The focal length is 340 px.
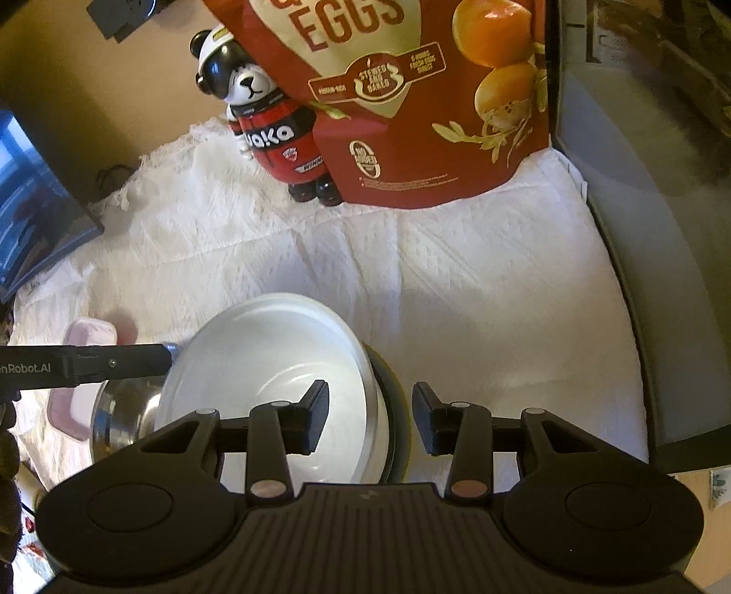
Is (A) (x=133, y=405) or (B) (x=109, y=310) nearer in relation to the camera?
(A) (x=133, y=405)

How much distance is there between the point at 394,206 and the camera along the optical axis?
355mm

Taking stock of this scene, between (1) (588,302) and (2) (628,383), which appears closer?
(2) (628,383)

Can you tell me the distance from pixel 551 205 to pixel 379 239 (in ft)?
0.610

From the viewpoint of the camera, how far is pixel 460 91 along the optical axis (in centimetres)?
23.4

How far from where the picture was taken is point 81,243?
425 millimetres

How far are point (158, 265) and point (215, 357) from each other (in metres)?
0.357

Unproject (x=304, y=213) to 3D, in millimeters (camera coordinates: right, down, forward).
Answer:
(-75, -113, 397)

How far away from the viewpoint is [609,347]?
20.8cm

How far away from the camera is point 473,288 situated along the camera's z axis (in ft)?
0.963

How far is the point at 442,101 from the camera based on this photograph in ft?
0.778

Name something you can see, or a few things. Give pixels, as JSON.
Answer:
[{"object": "pink lidded box", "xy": [67, 411]}, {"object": "dark dish", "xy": [393, 398]}, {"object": "grey computer case", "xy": [663, 273]}]

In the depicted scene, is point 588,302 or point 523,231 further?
point 523,231

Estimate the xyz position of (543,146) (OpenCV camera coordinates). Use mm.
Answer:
(201, -180, 315)

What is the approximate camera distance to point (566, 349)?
9.41 inches

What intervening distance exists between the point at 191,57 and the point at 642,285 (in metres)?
0.543

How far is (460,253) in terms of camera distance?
1.024 feet

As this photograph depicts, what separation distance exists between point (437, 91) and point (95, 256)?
1.815 feet
